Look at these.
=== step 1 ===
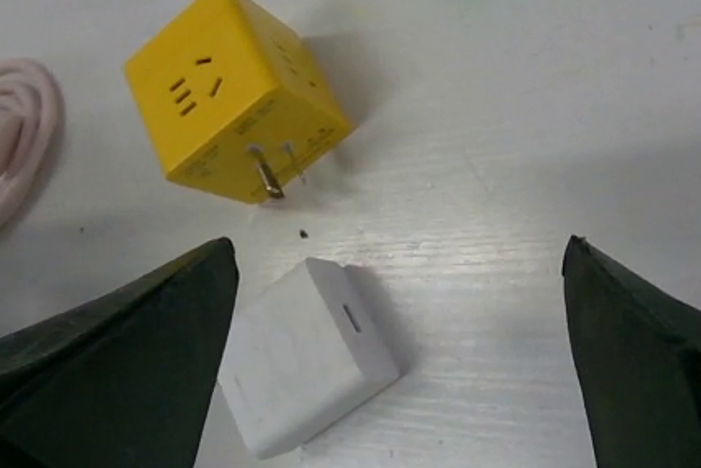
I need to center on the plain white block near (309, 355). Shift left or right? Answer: Left.
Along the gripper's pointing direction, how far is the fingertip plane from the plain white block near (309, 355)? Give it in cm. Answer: 1.9 centimetres.
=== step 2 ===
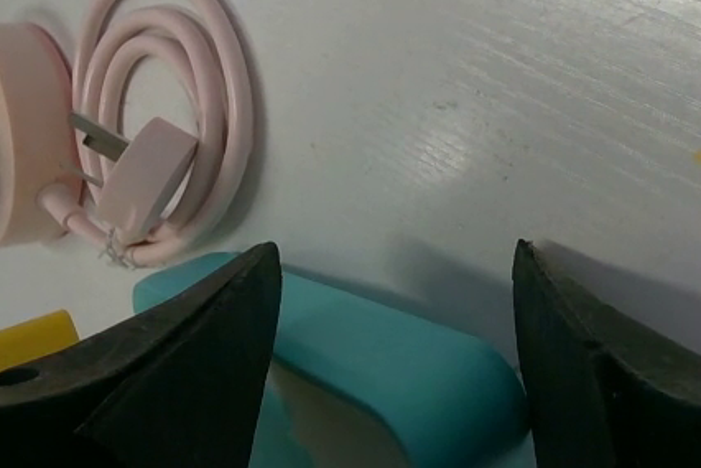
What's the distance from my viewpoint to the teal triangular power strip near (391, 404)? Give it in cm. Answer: 11.9 centimetres.
